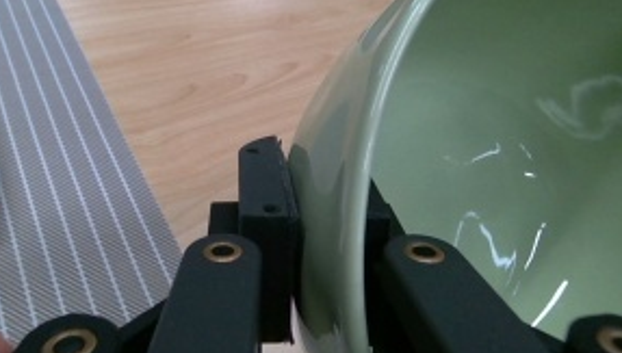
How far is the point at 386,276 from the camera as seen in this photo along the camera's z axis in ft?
0.237

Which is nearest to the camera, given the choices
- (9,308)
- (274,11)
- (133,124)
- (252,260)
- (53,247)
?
(252,260)

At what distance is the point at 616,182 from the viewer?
17.5cm

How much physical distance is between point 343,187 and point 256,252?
0.054 feet

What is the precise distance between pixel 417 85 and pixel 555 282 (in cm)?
8.5

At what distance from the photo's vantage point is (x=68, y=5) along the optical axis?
0.364 m

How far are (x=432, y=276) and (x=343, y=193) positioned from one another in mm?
17

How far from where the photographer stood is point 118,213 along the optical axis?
0.825 ft

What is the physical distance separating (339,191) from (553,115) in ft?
0.426

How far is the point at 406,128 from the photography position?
161mm

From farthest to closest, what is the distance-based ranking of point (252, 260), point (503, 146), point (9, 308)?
point (9, 308), point (503, 146), point (252, 260)

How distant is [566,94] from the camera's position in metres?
0.171

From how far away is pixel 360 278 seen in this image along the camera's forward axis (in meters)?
0.072

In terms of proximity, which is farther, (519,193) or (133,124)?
(133,124)

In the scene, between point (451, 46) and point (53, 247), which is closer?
point (451, 46)

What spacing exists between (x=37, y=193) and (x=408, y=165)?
0.662 feet

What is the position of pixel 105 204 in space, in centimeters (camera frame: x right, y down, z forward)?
(-11.5, 1.6, 25.3)

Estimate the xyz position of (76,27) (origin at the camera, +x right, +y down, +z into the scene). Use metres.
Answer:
(-0.186, -0.119, 0.349)

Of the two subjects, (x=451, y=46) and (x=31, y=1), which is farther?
(x=31, y=1)

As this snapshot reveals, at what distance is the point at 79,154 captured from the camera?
0.270 m

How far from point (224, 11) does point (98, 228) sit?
0.249 metres

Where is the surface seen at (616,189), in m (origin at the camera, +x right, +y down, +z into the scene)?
(0.104, 0.004, 0.175)

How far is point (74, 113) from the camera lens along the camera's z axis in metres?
0.290
